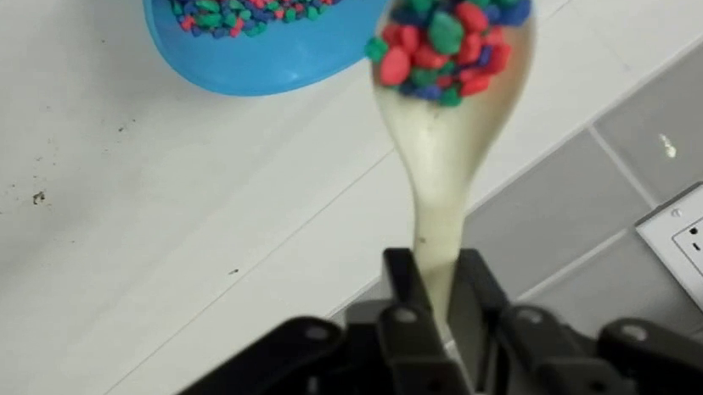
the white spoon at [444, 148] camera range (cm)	15.1
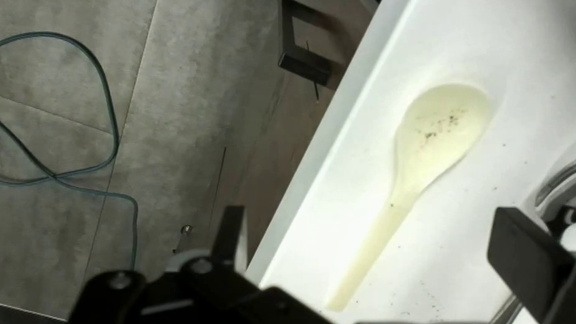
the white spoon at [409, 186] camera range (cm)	22.1
